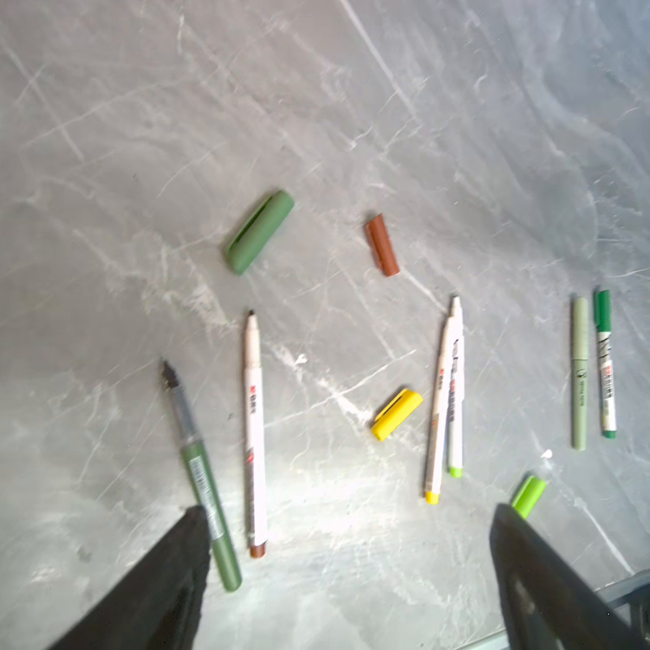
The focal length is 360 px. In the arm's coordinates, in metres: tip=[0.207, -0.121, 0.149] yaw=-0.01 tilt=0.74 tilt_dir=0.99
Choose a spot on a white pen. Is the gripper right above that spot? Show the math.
White pen: at (254, 396)
Spot straight below the gripper: (245, 443)
Error right in the image: about 0.004 m
Error up in the image: about 0.025 m
Image right, in the arm's axes = (cos(yaw), sin(yaw)) = (cos(-0.01), sin(-0.01)) = (1.000, -0.010)
Image up, in the arm's axes = (-sin(yaw), cos(yaw)) = (0.010, 1.000)
Move = error right * image right + error up * image up = 0.004 * (1.000, -0.010) + 0.025 * (0.010, 1.000) = (0.004, 0.025) m
Target = tip + move = (0.207, -0.121) + (0.004, 0.025) = (0.211, -0.096) m
Length of the move = sqrt(0.004^2 + 0.025^2) = 0.025 m
Lined up (within 0.02 m)? 0.025 >= 0.02, so no
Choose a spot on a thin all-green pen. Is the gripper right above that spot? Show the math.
Thin all-green pen: at (193, 450)
Spot straight below the gripper: (245, 443)
Error right in the image: about -0.027 m
Error up in the image: about -0.001 m
Image right, in the arm's axes = (cos(yaw), sin(yaw)) = (cos(-0.01), sin(-0.01)) = (1.000, -0.010)
Image up, in the arm's axes = (-sin(yaw), cos(yaw)) = (0.010, 1.000)
Move = error right * image right + error up * image up = -0.027 * (1.000, -0.010) + (-0.001) * (0.010, 1.000) = (-0.027, -0.001) m
Target = tip + move = (0.207, -0.121) + (-0.027, -0.001) = (0.180, -0.122) m
Length of the move = sqrt((-0.027)^2 + (-0.001)^2) = 0.027 m
Lined up (within 0.02 m)? 0.027 >= 0.02, so no
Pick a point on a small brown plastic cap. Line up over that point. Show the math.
Small brown plastic cap: at (374, 228)
Spot straight below the gripper: (245, 443)
Error right in the image: about 0.084 m
Error up in the image: about 0.133 m
Image right, in the arm's axes = (cos(yaw), sin(yaw)) = (cos(-0.01), sin(-0.01)) = (1.000, -0.010)
Image up, in the arm's axes = (-sin(yaw), cos(yaw)) = (0.010, 1.000)
Move = error right * image right + error up * image up = 0.084 * (1.000, -0.010) + 0.133 * (0.010, 1.000) = (0.085, 0.132) m
Target = tip + move = (0.207, -0.121) + (0.085, 0.132) = (0.292, 0.011) m
Length of the move = sqrt(0.085^2 + 0.132^2) = 0.157 m
Already lined up (within 0.02 m)? 0.157 >= 0.02, so no
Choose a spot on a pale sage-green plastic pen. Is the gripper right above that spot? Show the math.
Pale sage-green plastic pen: at (579, 305)
Spot straight below the gripper: (245, 443)
Error right in the image: about 0.318 m
Error up in the image: about 0.098 m
Image right, in the arm's axes = (cos(yaw), sin(yaw)) = (cos(-0.01), sin(-0.01)) = (1.000, -0.010)
Image up, in the arm's axes = (-sin(yaw), cos(yaw)) = (0.010, 1.000)
Move = error right * image right + error up * image up = 0.318 * (1.000, -0.010) + 0.098 * (0.010, 1.000) = (0.319, 0.095) m
Target = tip + move = (0.207, -0.121) + (0.319, 0.095) = (0.526, -0.026) m
Length of the move = sqrt(0.319^2 + 0.095^2) = 0.333 m
Lined up (within 0.02 m)? 0.333 >= 0.02, so no
